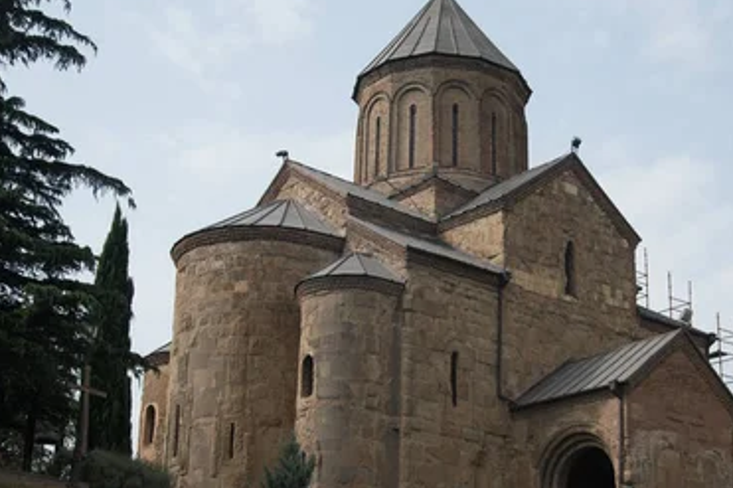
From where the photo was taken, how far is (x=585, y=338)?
988 inches

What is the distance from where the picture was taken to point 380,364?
2154cm

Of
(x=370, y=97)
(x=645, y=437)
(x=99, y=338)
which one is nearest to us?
(x=99, y=338)

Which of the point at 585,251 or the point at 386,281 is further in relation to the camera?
the point at 585,251

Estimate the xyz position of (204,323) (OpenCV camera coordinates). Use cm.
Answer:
(-306, 150, 2283)

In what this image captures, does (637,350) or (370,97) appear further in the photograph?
(370,97)

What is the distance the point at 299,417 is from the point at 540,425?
4681 mm

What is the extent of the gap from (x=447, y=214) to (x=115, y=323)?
436 inches

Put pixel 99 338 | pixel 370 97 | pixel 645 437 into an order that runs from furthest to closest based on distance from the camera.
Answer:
pixel 370 97
pixel 645 437
pixel 99 338

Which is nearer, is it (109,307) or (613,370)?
(109,307)

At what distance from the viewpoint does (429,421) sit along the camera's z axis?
2172 cm

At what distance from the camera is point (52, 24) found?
17688 mm

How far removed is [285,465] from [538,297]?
822cm

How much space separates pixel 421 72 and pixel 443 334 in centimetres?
872

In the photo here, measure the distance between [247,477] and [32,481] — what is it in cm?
707

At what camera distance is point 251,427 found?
21815 mm

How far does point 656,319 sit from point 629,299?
131 centimetres

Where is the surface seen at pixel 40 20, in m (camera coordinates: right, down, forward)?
(-4.67, -3.20, 17.67)

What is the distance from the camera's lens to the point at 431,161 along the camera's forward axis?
28.4 metres

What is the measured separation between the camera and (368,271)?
2200 cm

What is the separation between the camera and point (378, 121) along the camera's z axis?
29.6m

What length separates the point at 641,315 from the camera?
26975mm

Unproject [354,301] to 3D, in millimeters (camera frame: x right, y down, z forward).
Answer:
(-212, 1041, 21707)
